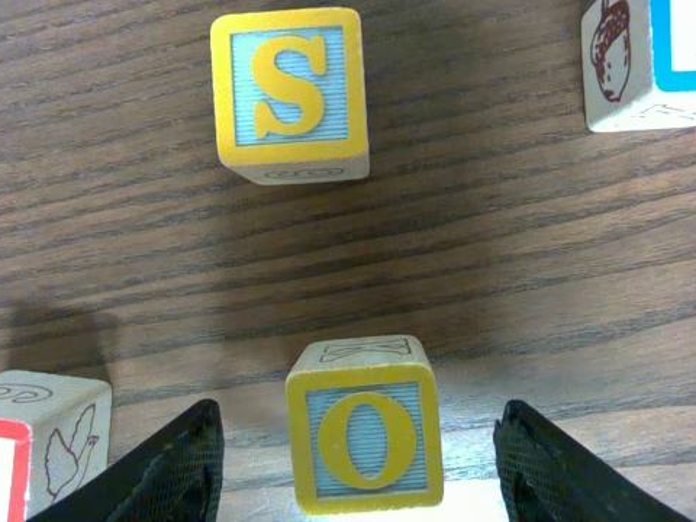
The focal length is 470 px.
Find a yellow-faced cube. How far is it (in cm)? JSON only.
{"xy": [286, 52], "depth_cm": 9.2}
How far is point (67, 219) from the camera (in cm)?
12.5
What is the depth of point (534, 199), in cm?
12.0
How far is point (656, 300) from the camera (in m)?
0.119
